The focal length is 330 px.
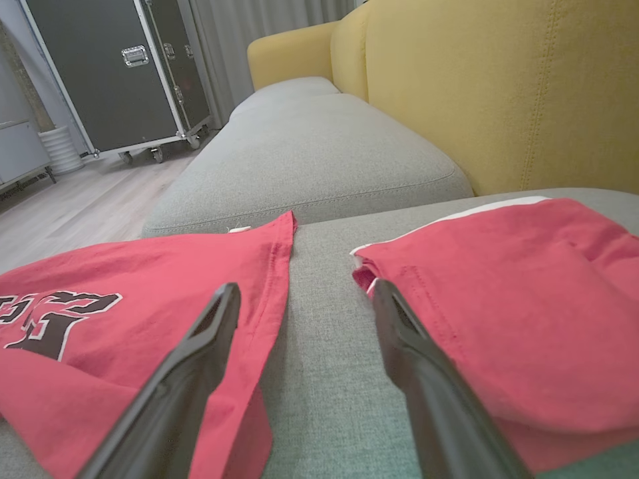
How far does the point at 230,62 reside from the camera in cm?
313.5

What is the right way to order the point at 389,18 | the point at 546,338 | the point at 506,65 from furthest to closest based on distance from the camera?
the point at 389,18
the point at 506,65
the point at 546,338

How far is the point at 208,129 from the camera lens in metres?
3.263

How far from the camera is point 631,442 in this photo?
0.120 m

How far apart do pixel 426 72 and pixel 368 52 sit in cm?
70.9

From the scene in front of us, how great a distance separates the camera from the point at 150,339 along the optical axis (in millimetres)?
181

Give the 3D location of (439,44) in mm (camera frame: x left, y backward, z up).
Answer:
(-220, -637, 358)

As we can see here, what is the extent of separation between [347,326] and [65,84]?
280.6 centimetres

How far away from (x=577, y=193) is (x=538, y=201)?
190 mm

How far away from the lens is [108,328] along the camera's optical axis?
19.2 centimetres

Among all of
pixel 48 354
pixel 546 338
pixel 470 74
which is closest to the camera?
pixel 546 338

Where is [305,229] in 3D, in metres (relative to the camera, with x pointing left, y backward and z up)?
(0.015, -0.336, 0.009)

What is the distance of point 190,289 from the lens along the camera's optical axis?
0.220 m

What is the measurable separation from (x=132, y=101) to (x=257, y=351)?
8.581 feet

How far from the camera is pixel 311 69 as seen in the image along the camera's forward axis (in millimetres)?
2443

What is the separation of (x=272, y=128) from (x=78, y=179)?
2.338 metres

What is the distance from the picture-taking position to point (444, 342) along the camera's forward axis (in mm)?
133

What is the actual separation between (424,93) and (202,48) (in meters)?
3.018

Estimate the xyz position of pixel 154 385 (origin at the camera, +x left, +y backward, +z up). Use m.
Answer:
(0.035, -0.065, -0.031)

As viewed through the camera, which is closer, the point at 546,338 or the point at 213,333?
the point at 213,333

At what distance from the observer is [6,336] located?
0.719 feet

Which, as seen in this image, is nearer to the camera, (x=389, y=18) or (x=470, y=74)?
(x=470, y=74)

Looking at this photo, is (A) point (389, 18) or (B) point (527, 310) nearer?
(B) point (527, 310)
